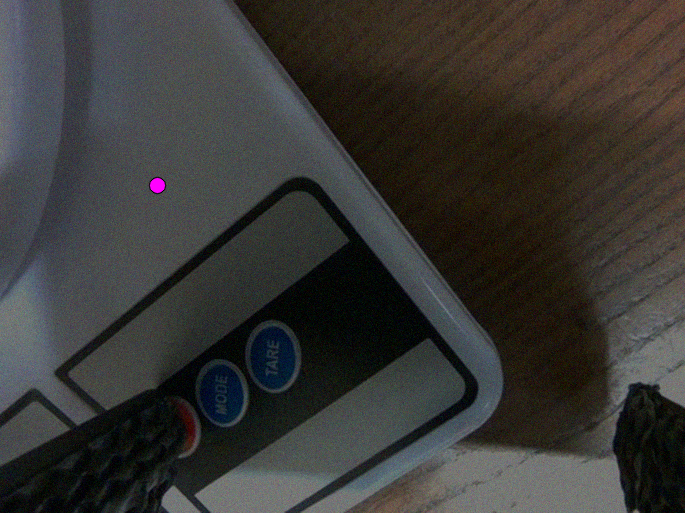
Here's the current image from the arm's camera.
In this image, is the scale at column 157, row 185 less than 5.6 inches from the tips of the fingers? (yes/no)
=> Yes.
